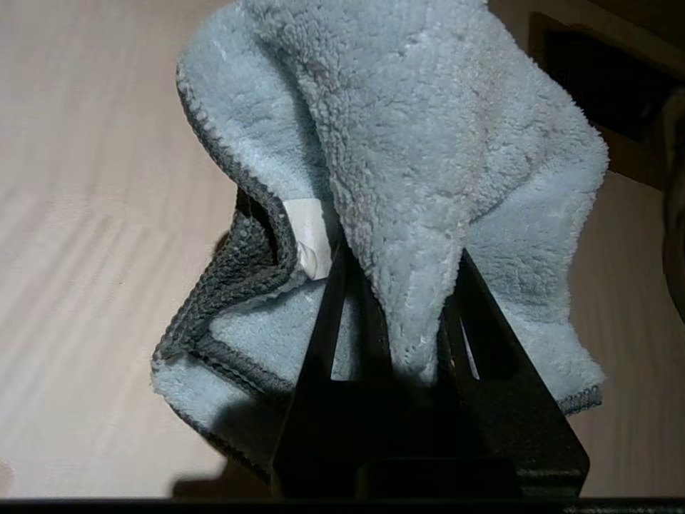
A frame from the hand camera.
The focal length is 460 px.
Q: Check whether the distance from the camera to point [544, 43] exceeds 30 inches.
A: No
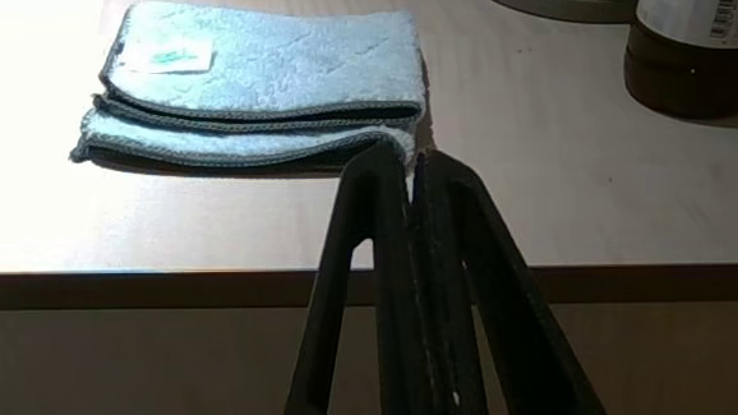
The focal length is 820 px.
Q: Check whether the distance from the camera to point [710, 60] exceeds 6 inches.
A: Yes
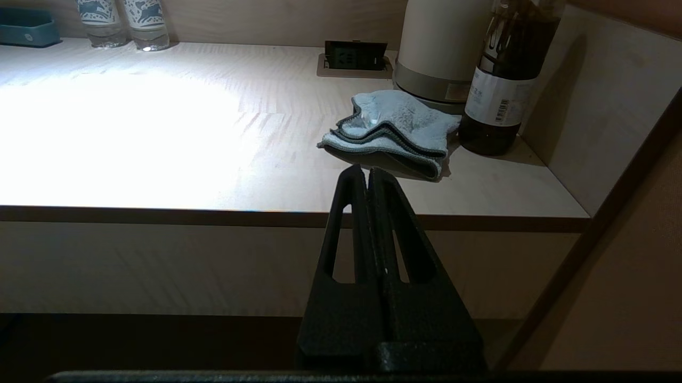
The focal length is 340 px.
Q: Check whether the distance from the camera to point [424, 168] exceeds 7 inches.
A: Yes
